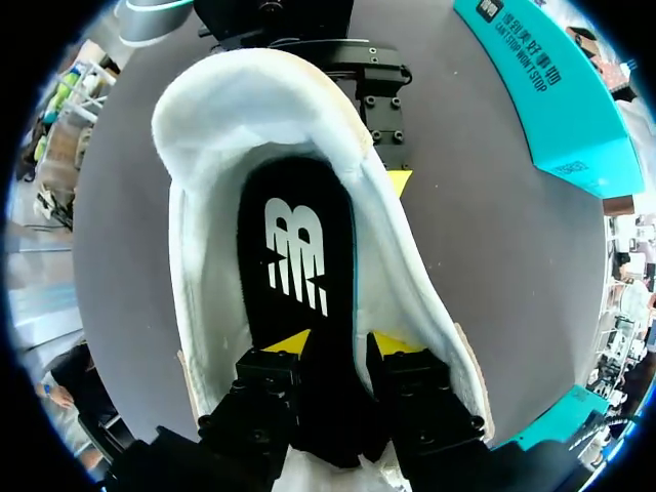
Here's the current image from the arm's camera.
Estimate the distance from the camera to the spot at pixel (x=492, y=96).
~15.2 cm
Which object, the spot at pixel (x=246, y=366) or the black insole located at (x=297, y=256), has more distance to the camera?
the black insole located at (x=297, y=256)
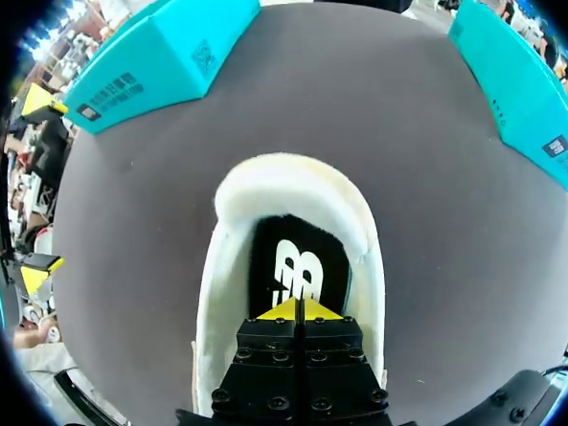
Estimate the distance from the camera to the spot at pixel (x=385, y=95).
~17.6 cm
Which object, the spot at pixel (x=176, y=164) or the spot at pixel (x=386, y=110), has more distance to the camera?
the spot at pixel (x=176, y=164)
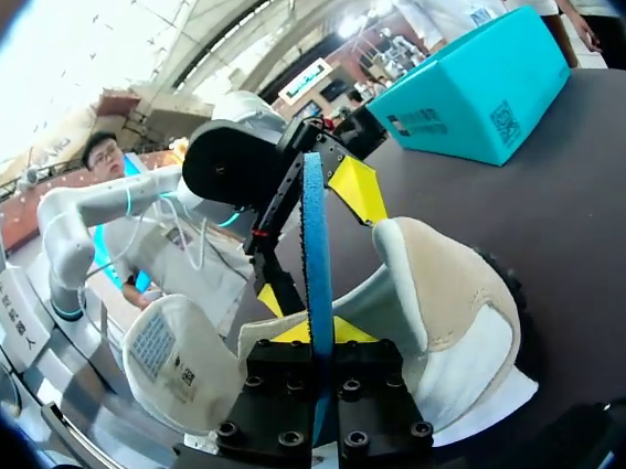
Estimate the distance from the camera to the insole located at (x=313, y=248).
~7.4 cm
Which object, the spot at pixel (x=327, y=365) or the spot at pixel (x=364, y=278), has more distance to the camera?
the spot at pixel (x=364, y=278)
